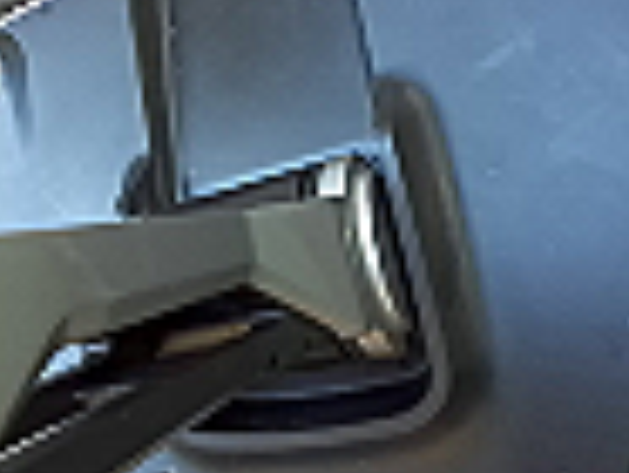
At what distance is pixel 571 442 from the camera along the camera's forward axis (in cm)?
37.1

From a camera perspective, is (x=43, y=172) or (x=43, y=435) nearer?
(x=43, y=435)

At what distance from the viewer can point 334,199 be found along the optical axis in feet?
1.098

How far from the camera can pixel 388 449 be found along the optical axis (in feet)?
1.305

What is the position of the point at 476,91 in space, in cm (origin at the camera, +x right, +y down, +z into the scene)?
(10.6, -9.5, 40.3)

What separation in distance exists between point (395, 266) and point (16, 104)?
17.16 inches

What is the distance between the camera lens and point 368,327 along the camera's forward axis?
33.5 centimetres

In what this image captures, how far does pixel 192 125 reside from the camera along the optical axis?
0.548 m

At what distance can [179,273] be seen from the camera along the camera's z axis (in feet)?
0.698

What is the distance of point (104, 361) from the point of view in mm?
321

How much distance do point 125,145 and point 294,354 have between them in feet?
1.091

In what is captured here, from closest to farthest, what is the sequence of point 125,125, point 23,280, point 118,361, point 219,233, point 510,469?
point 23,280, point 219,233, point 118,361, point 510,469, point 125,125

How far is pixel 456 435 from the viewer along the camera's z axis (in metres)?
0.385

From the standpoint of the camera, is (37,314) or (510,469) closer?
(37,314)

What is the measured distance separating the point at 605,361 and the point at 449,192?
133mm

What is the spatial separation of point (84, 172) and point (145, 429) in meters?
0.419

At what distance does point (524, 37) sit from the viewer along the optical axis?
1.308ft

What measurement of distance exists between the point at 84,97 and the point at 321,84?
23.8 cm

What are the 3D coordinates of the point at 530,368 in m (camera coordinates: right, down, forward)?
(0.129, 0.079, 0.376)

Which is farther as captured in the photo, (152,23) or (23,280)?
(152,23)

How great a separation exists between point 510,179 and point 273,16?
256 millimetres

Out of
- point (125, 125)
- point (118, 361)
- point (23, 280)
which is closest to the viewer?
point (23, 280)

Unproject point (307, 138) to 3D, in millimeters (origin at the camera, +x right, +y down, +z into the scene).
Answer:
(-6, -78, 484)
